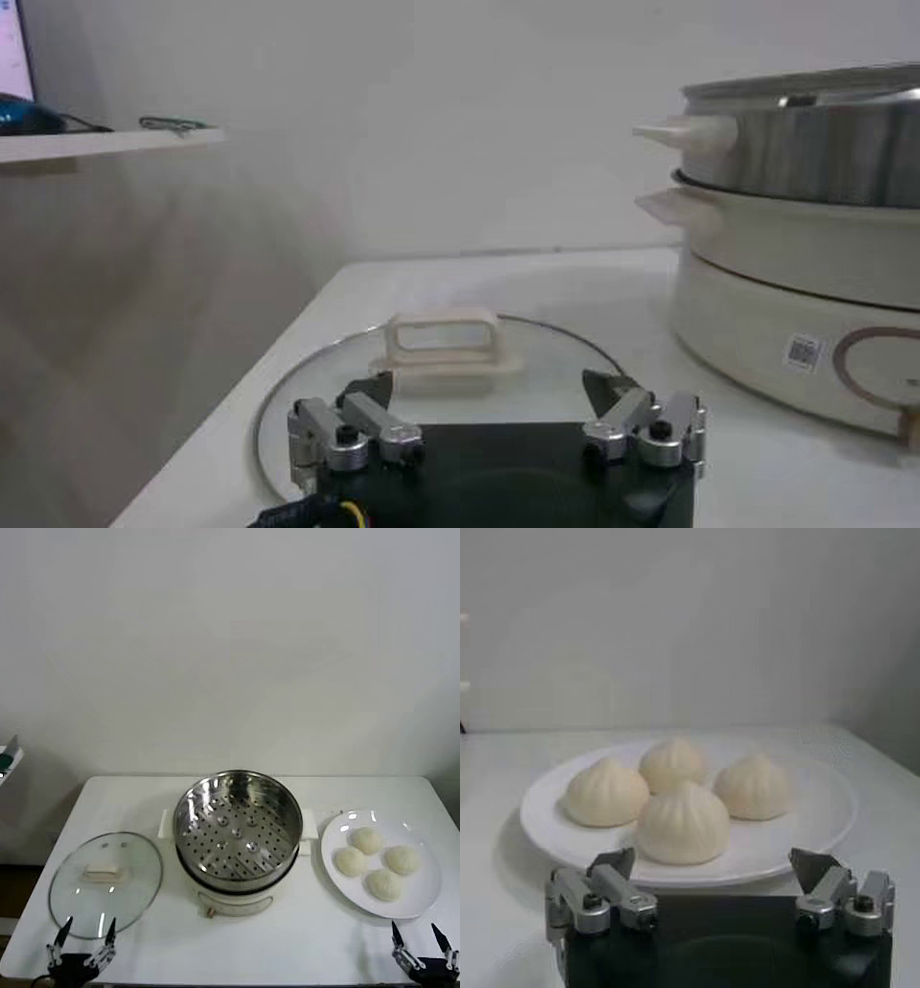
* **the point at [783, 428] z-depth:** 12.1 in
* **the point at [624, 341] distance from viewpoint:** 17.4 in
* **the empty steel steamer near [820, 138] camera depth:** 10.4 in
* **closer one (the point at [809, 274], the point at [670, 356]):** the point at [809, 274]
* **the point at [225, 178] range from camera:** 27.7 in
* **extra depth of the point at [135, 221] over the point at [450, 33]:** 3.8 in
